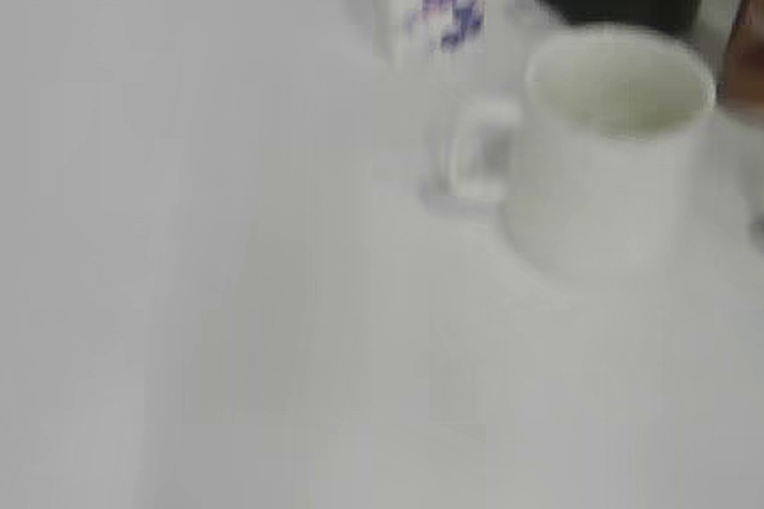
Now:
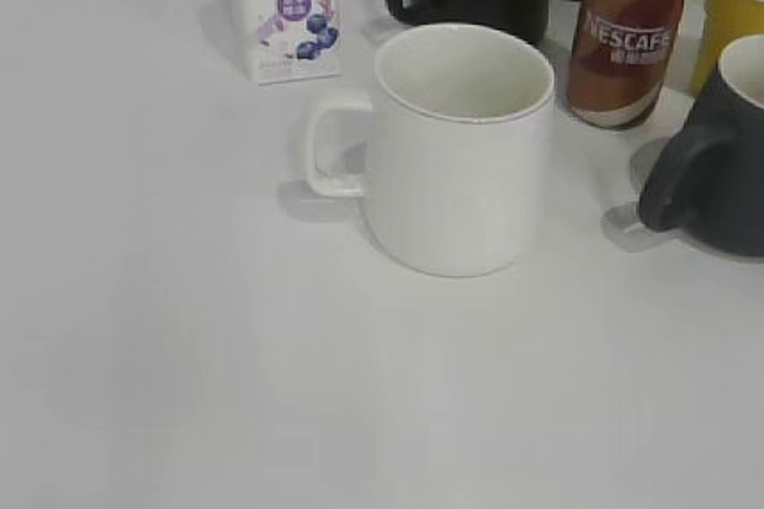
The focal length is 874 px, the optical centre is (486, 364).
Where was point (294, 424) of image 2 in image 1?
[427, 438]
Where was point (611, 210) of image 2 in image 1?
[760, 216]
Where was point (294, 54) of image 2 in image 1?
[438, 44]
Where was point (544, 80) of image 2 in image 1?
[700, 95]
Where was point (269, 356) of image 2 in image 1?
[405, 365]
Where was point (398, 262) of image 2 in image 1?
[534, 269]
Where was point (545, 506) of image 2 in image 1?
out of view
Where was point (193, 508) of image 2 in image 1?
out of view
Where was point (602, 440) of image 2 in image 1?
[738, 476]
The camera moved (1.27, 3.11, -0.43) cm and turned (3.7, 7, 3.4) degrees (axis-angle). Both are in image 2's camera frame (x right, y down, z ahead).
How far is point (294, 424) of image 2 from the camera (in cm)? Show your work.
Match in image 1: (427, 438)
Lens distortion: small
With the camera's turn undone = (427, 438) rotated by (-3.7, -7, -3.4) degrees = (324, 504)
Shift in y = 504 - 424 = 80 px
Pixels from centre = 504 - 364 = 140 px
Depth = (focal length * move down - pixels from centre * move ahead) / shift = (874 * 3.11 - 140 * (-0.43)) / 80 = (2718.14 - (-60.2)) / 80 = 2778.34 / 80 = 34.7 cm
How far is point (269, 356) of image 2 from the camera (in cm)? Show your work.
Match in image 1: (405, 365)
Lens distortion: small
With the camera's turn undone = (405, 365) rotated by (-3.7, -7, -3.4) degrees = (297, 430)
Shift in y = 430 - 356 = 74 px
Pixels from centre = 430 - 364 = 66 px
Depth = (focal length * move down - pixels from centre * move ahead) / shift = (874 * 3.11 - 66 * (-0.43)) / 74 = (2718.14 - (-28.38)) / 74 = 2746.52 / 74 = 37.1 cm
